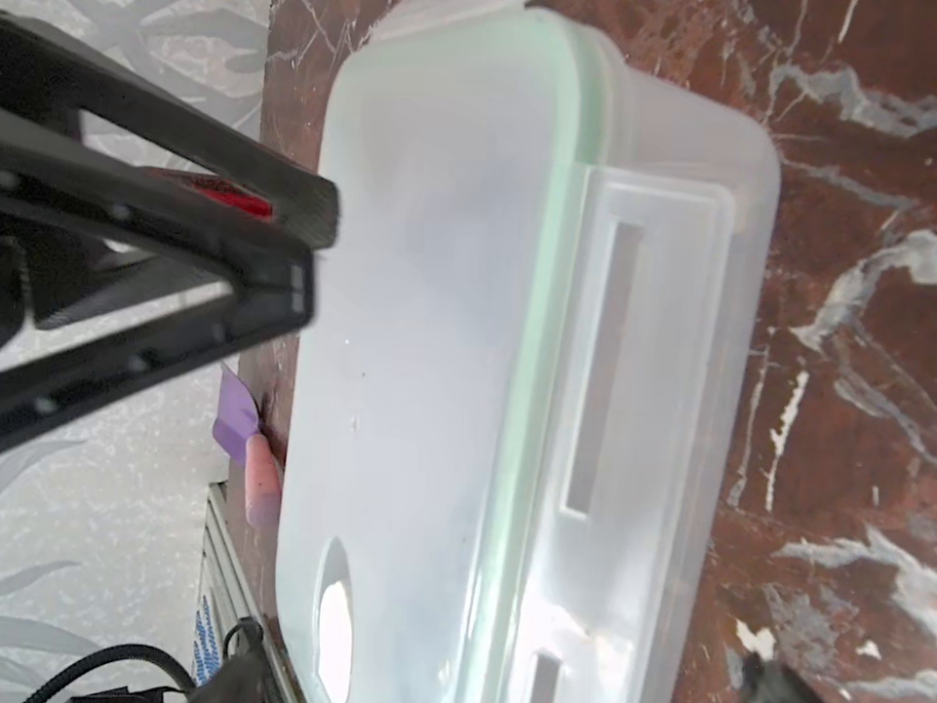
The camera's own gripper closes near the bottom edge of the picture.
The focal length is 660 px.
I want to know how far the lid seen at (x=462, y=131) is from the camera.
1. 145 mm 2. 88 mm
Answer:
1
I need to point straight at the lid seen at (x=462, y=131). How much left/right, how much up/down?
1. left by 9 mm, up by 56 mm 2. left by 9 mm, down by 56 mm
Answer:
1
